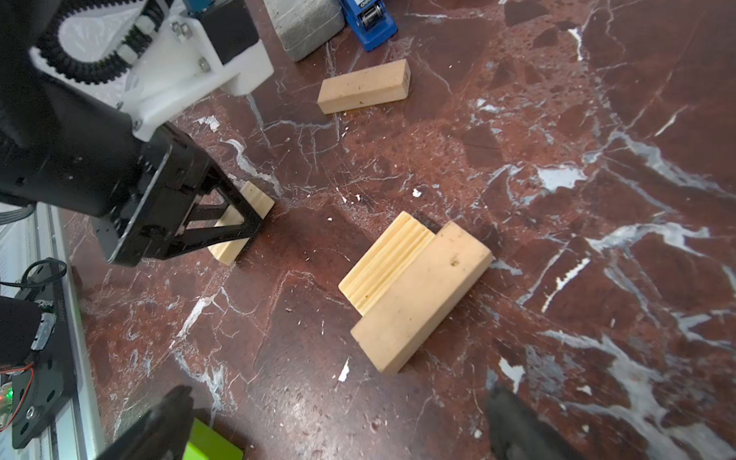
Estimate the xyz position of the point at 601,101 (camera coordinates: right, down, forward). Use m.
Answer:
(0.131, -0.069, 0.195)

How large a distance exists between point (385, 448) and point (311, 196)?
0.163 m

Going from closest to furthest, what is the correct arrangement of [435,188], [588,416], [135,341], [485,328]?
[588,416]
[485,328]
[435,188]
[135,341]

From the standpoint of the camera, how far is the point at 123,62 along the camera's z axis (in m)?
0.146

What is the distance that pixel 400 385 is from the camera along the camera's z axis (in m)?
0.178

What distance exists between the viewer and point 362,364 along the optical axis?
189 millimetres

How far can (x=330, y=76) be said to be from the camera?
0.297 metres

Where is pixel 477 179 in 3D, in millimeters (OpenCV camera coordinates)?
(66, -29, 205)

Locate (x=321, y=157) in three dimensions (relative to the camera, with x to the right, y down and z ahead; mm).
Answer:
(-40, -56, 263)

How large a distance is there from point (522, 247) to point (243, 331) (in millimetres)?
189

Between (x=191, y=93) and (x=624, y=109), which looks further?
(x=624, y=109)

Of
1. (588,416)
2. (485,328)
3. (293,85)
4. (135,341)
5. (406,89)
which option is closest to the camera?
(588,416)

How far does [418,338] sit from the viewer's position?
159 mm

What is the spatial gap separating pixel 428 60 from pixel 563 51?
0.293 ft

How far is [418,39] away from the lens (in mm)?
270

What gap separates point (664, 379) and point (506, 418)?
100 mm

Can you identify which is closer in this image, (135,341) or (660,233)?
(660,233)

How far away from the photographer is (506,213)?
191mm

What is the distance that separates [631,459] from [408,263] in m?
0.113

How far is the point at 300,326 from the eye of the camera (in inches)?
8.35

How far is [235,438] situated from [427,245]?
0.545 ft

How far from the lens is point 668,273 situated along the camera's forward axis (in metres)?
0.156

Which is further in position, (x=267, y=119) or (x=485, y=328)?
(x=267, y=119)
